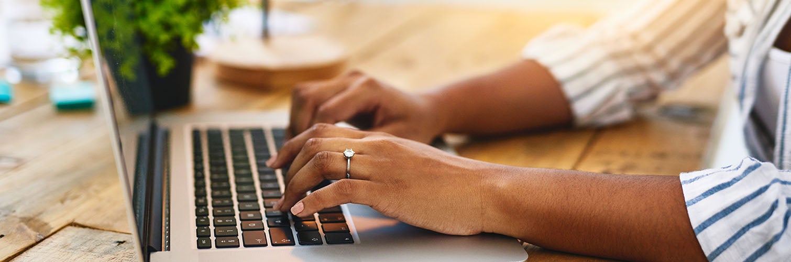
**Question:** Distance to pixel 599,124 exceeds distance to the laptop keyboard located at 251,195 by how much?
**Answer:** 0.31 m

**Question:** Which one is closer to the lens, pixel 774,178 or the round wooden coaster located at 278,61, in this image?
**Answer:** pixel 774,178

**Question:** What distance is there between the round wooden coaster located at 278,61 and the dark plant pot located at 172,80?
**Answer:** 0.18 m

**Question:** Who is nearer to the camera, pixel 145,40 or pixel 419,222?
**Answer:** pixel 419,222

**Question:** How much distance separates the camera from the dark plant pot located at 172,80?
**Answer:** 1.39 m

**Question:** Report the point-to-point distance between pixel 419,222 and the laptop keyboard located at 251,195.
**Answer:** 0.19 m

